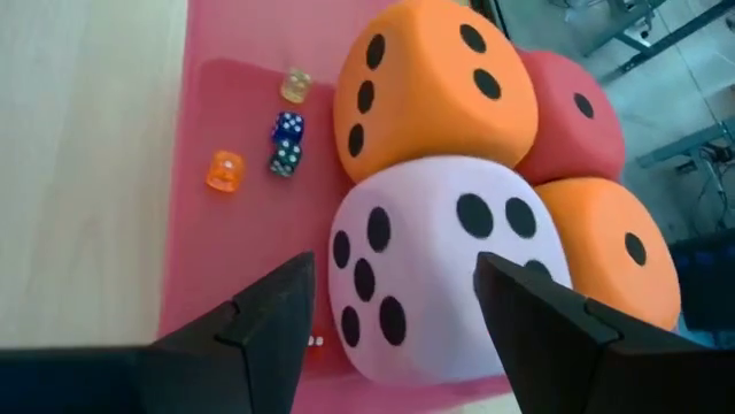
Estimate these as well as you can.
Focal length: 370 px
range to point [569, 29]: 2.80 m
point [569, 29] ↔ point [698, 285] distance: 1.96 m
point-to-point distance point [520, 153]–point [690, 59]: 4.69 m
